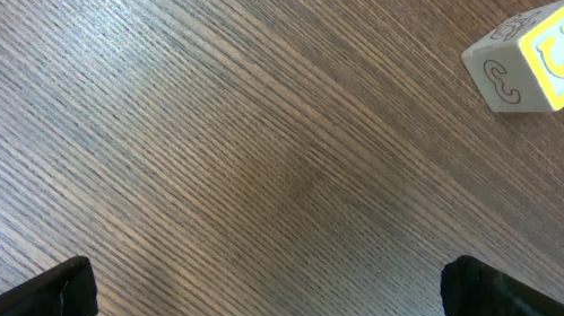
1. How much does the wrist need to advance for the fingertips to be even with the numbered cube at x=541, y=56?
The numbered cube at x=541, y=56: 5.7 centimetres.
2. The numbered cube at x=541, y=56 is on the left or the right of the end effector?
That's right.
